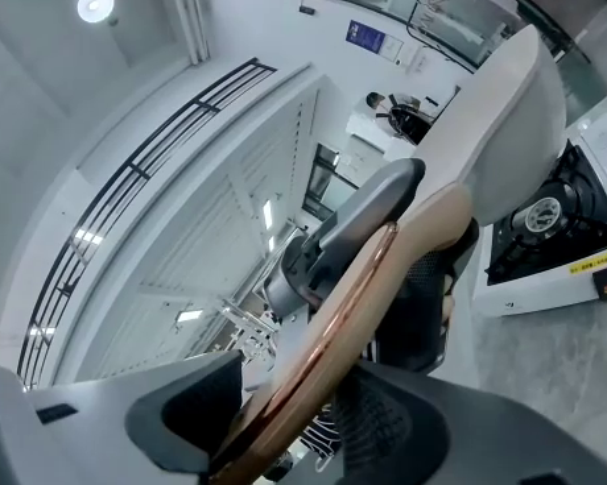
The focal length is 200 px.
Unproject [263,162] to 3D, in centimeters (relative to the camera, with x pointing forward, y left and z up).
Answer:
(297.4, 60.9, 124.9)

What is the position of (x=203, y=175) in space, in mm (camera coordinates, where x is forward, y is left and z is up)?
(1694, 914, 637)

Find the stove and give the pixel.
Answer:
[583, 226]

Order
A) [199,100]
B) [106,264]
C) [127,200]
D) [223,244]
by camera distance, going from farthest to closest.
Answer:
1. [223,244]
2. [199,100]
3. [127,200]
4. [106,264]

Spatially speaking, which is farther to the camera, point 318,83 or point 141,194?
point 318,83

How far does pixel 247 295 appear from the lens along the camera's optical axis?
4.897 meters

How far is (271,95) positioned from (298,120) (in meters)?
1.158

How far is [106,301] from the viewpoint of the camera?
1292mm

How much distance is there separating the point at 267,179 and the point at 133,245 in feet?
8.158

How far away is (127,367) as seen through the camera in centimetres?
218.6

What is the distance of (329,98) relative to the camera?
257.7cm

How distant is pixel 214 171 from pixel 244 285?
3.736 metres

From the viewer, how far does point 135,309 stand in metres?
1.913

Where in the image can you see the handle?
[338, 323]

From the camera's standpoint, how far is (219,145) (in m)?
1.792

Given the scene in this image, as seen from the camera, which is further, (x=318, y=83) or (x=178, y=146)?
(x=318, y=83)

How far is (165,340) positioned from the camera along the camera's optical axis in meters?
2.990

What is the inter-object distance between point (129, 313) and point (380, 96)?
145.33 inches

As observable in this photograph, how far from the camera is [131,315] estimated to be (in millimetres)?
1885
